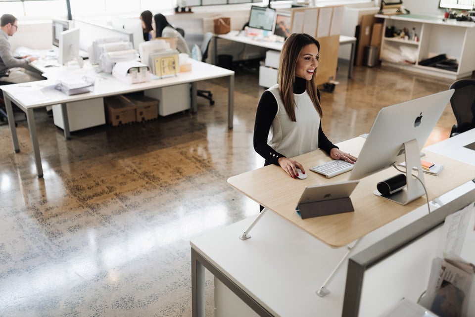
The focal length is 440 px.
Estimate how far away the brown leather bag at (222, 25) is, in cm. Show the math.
Endpoints: (222, 17), (222, 34)
Actual size ≈ 30.5 cm
Size in pixels = 34 − 17 = 17 px
Depth = focal length × actual size ÷ size in pixels = 440 × 30.5 ÷ 17 = 789.4 cm
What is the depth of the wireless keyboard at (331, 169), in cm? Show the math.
Endpoints: (309, 169), (354, 163)
Actual size ≈ 23.3 cm
Size in pixels = √((354 − 309)² + (169 − 163)²) = 45 px
Depth = focal length × actual size ÷ size in pixels = 440 × 23.3 ÷ 45 = 227.8 cm
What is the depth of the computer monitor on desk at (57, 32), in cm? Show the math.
Endpoints: (60, 20), (58, 47)
Actual size ≈ 34.5 cm
Size in pixels = √((60 − 58)² + (47 − 20)²) = 27 px
Depth = focal length × actual size ÷ size in pixels = 440 × 34.5 ÷ 27 = 562.2 cm
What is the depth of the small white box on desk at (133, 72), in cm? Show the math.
Endpoints: (112, 74), (149, 70)
Actual size ≈ 39.8 cm
Size in pixels = √((149 − 112)² + (74 − 70)²) = 37 px
Depth = focal length × actual size ÷ size in pixels = 440 × 39.8 ÷ 37 = 473.3 cm
